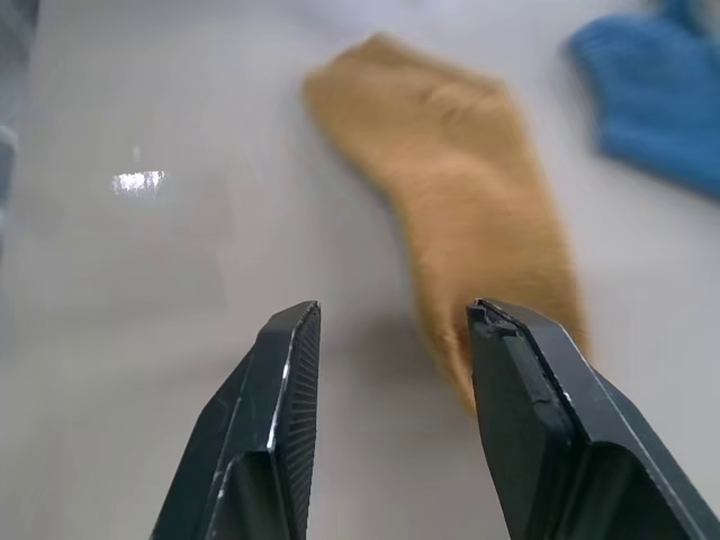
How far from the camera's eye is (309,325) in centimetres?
8.8

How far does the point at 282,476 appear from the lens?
6.1 centimetres

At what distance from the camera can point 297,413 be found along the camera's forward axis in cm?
6.9

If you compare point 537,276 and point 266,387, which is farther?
point 537,276

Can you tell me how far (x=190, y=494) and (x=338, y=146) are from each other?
15.8 centimetres

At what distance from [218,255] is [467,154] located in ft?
0.357

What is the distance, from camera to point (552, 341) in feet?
0.233

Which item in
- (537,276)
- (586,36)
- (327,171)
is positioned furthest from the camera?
(586,36)

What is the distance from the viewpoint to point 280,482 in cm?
6.1

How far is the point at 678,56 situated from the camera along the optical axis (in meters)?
0.228

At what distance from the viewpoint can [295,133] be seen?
19.4cm

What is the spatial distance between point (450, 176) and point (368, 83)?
0.059m

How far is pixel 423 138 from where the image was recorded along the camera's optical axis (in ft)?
0.621

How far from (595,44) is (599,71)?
0.060 feet

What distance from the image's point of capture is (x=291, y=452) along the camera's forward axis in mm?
64

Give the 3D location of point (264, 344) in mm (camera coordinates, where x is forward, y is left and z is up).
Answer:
(74, 15, -13)

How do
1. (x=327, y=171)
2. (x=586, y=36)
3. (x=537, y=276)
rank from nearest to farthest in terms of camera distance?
(x=537, y=276)
(x=327, y=171)
(x=586, y=36)

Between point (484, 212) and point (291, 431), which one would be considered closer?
point (291, 431)

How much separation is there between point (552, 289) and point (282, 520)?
4.31 inches

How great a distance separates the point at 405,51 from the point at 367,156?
6.7cm

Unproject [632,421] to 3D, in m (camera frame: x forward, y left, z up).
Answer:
(0.059, -0.038, -0.020)

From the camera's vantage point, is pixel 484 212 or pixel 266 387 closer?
pixel 266 387

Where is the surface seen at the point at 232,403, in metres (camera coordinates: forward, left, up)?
(0.065, 0.018, -0.020)
